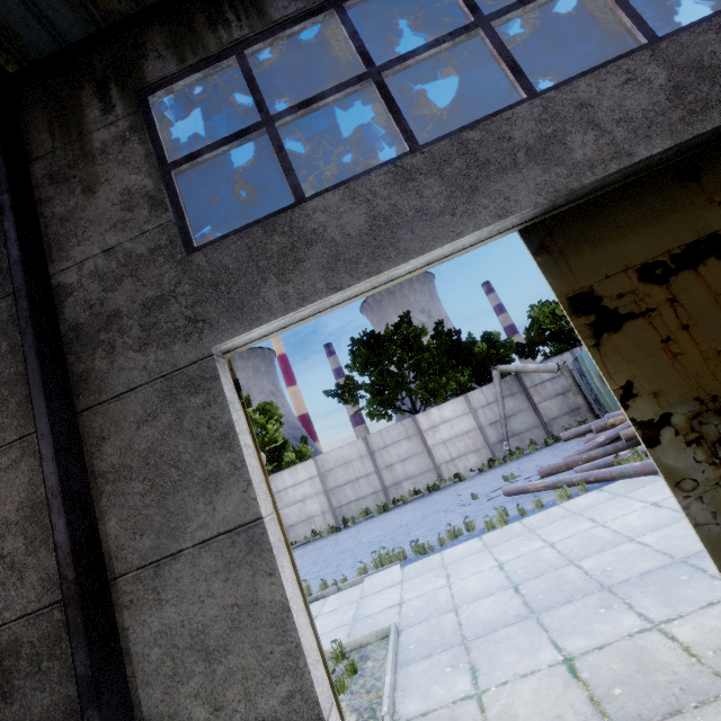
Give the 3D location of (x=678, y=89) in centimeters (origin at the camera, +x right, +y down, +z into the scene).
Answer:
(254, -217, 288)

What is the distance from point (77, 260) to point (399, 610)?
23.6 ft

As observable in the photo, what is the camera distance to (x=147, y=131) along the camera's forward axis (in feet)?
11.8

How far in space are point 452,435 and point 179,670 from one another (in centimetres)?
1742

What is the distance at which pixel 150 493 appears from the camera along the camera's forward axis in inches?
109

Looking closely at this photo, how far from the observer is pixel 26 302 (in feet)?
9.86

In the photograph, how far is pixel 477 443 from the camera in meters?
18.5

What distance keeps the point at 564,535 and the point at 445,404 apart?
1238 centimetres

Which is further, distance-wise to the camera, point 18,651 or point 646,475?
point 646,475

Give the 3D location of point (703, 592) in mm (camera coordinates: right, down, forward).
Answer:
(3801, 2565, 3994)

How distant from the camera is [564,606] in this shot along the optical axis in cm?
473

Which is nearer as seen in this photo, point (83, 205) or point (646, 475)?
point (83, 205)

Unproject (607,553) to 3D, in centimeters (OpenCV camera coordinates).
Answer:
(382, 299, 557)

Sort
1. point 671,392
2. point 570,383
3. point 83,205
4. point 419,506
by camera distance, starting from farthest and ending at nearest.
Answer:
point 570,383 → point 419,506 → point 83,205 → point 671,392

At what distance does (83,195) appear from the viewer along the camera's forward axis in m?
3.49

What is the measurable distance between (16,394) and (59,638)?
196 centimetres

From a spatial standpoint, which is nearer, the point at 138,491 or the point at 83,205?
the point at 138,491

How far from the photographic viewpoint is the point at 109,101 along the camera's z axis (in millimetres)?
3701

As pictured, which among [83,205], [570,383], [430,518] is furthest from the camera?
[570,383]

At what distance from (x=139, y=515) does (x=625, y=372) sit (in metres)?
3.84

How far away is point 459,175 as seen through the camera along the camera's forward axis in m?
2.99

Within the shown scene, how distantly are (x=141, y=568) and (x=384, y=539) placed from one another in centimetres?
1086

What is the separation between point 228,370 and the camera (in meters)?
3.11
